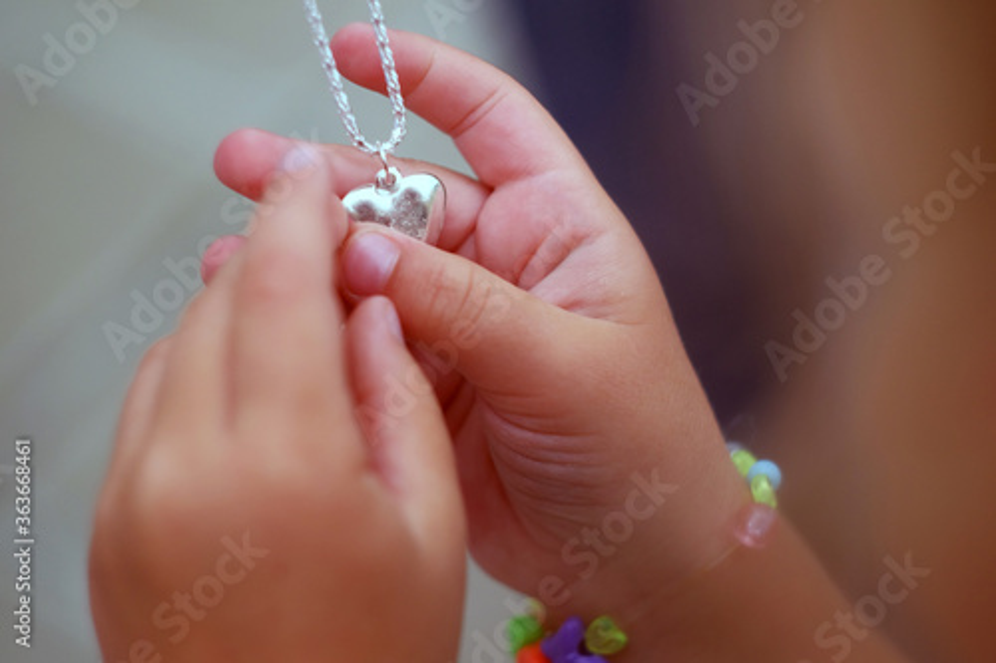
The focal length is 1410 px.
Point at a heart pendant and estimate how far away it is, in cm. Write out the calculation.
Pixel: (401, 204)
Edges: (345, 198), (445, 210)
Size in the image = sqrt((445 - 345)**2 + (210 - 198)**2) = 101 px
Physical size ~ 1.6 cm
Distance from the camera = focal length * physical size / size in the image = 1410 * 1.6 / 101 = 22.3 cm
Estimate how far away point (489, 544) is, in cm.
26.2
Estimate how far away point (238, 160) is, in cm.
24.0
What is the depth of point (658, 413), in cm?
23.7
